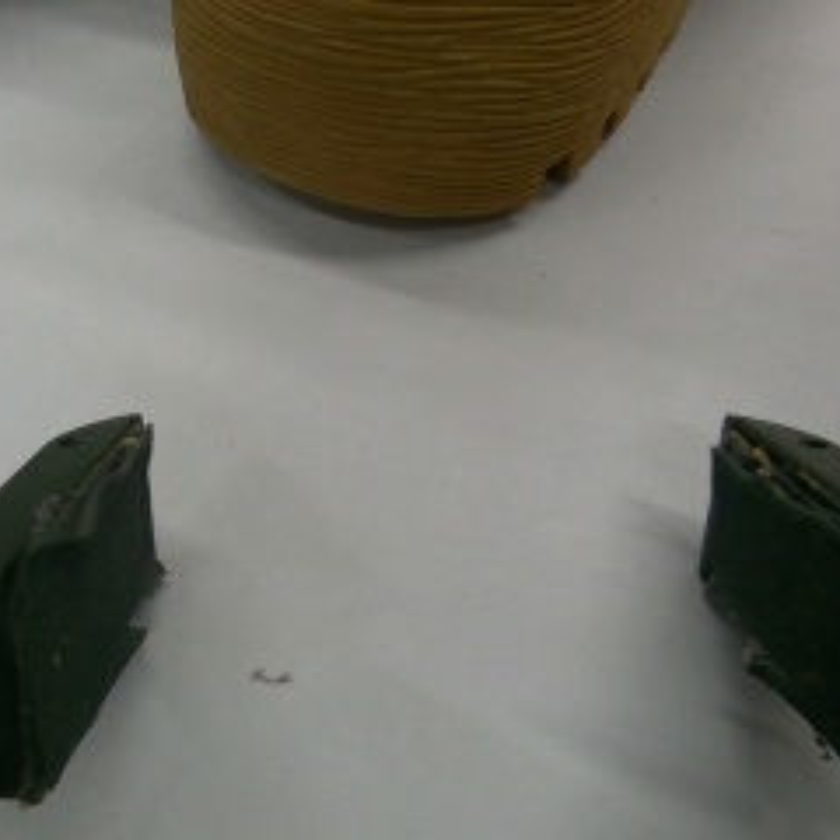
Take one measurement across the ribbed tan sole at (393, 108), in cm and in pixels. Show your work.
True size ≈ 8.3 cm
Edges: (190, 108), (628, 108)
Apparent size = 628 − 190 = 438 px
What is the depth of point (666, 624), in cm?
10.0
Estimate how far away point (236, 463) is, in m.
0.114
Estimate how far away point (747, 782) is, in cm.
8.9
